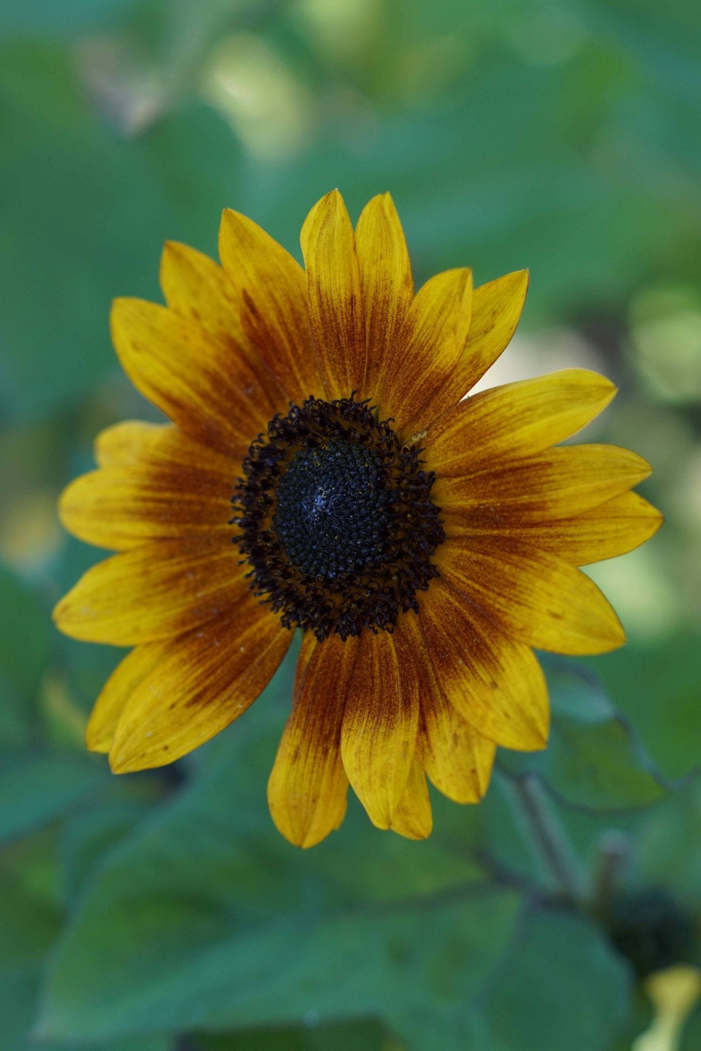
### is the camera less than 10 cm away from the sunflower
Nope

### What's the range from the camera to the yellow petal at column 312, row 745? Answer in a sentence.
It's 30.9 cm away.

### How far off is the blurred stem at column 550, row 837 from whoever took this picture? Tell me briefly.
Roughly 35.5 cm from the viewpoint.

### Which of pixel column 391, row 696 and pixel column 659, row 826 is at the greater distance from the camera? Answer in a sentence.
Pixel column 659, row 826, it's more distant.

